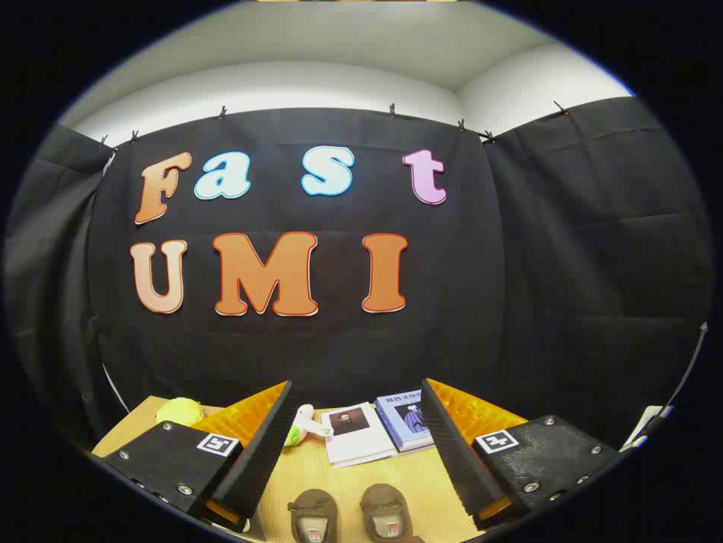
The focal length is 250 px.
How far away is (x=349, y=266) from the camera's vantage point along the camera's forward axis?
83.3cm

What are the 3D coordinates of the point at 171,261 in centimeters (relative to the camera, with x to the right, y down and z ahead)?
(-70.0, -5.2, 71.5)

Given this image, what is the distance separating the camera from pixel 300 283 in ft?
2.62

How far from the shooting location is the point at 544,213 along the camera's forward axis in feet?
2.56

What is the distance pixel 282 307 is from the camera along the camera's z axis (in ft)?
2.58

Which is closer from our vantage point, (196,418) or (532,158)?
(196,418)

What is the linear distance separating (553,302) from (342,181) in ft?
3.15

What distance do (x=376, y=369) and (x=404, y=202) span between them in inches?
28.20

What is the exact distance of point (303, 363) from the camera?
2.585 feet

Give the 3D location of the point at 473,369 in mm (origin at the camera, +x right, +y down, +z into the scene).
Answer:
(480, 471, 900)

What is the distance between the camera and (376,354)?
837 mm

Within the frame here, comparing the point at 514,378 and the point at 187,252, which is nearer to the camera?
the point at 187,252

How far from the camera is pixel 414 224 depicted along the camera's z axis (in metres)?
0.89

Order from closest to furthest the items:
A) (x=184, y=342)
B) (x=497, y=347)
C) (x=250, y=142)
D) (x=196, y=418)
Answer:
(x=196, y=418) < (x=184, y=342) < (x=250, y=142) < (x=497, y=347)

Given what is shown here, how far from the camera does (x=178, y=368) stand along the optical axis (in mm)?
694

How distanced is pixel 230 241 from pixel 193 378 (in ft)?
2.04

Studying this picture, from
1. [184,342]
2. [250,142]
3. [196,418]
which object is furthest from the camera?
[250,142]

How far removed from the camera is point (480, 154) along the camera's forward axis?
3.253 ft

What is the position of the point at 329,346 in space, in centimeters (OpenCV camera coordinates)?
(-11.0, 29.5, 80.8)

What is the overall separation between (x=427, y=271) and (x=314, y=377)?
0.60 meters

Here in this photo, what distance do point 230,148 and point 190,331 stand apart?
82.3 cm

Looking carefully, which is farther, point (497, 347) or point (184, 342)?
point (497, 347)

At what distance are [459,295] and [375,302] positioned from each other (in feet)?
1.11
